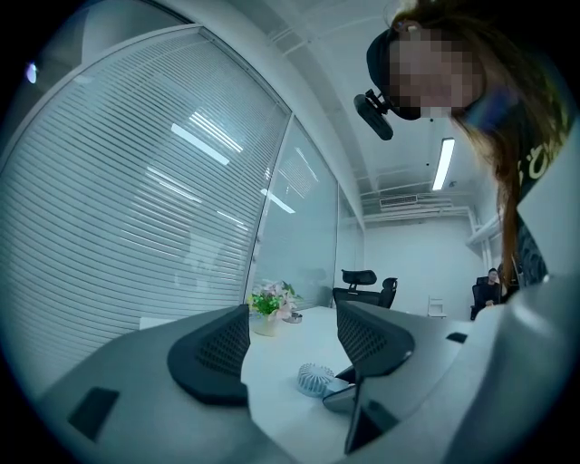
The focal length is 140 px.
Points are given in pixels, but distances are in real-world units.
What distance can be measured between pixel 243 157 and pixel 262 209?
28.6cm

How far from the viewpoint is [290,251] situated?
0.843 metres

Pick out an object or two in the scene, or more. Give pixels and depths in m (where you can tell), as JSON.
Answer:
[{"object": "fan", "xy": [316, 379]}, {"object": "black office chair", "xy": [359, 295], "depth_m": 1.051}]

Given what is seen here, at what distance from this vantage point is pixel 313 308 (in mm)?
960

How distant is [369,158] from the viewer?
2272 mm

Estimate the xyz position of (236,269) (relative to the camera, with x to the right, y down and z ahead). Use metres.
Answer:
(-0.227, 0.157, 0.543)

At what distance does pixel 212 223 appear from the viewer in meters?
0.479

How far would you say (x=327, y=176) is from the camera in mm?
1522

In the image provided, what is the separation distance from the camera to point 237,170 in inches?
23.03

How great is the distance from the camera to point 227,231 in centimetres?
52.9

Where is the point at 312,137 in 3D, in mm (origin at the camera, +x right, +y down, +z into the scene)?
(222, -988, 1239)

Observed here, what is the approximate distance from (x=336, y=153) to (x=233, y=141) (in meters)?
1.838

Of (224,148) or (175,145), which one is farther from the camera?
(224,148)

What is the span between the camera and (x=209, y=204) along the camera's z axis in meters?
0.475

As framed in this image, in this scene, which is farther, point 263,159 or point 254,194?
point 263,159

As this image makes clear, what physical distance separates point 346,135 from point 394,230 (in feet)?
8.613

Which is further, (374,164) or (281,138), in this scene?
(374,164)

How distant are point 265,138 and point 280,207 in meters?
0.456
